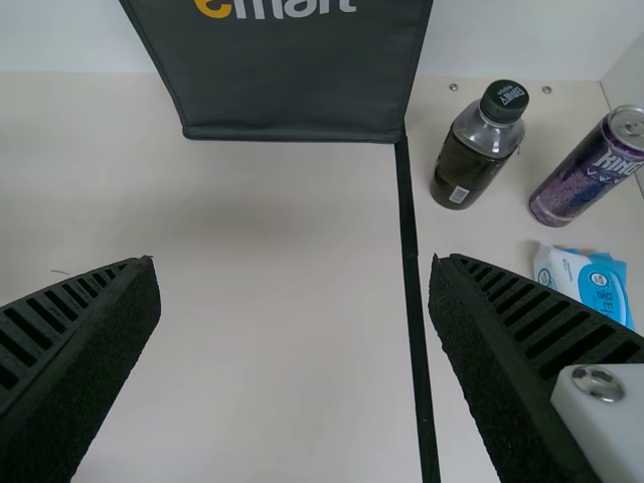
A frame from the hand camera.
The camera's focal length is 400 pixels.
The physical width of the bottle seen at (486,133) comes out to 7 cm.
